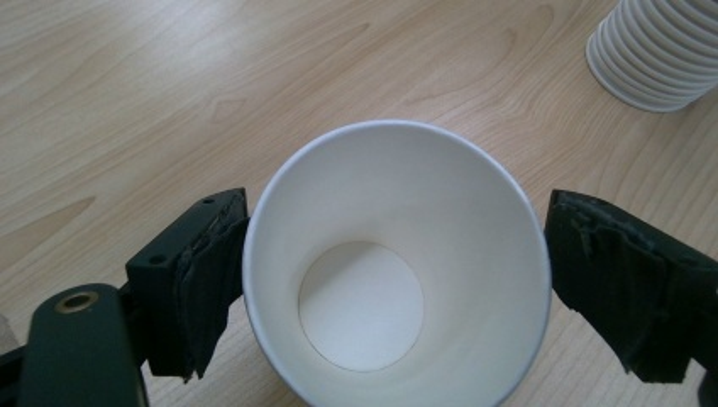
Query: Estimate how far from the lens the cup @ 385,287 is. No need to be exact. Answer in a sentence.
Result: In this image, the depth of the cup @ 385,287 is roughly 6 inches.
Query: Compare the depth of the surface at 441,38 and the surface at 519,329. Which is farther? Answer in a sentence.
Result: Of the surface at 441,38 and the surface at 519,329, the one farther from the camera is the surface at 441,38.
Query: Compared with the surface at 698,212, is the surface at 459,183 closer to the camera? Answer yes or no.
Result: Yes.
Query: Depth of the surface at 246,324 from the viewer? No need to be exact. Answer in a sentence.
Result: The surface at 246,324 has a depth from the camera of 6 inches.
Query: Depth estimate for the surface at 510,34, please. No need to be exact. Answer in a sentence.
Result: As far as I can tell, the surface at 510,34 is 9 inches from the camera.
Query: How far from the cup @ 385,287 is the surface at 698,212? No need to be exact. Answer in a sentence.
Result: In the real scene, the surface at 698,212 and the cup @ 385,287 are separated by 7 inches, point to point.
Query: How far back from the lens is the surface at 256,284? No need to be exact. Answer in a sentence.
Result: The depth of the surface at 256,284 is 3 inches.
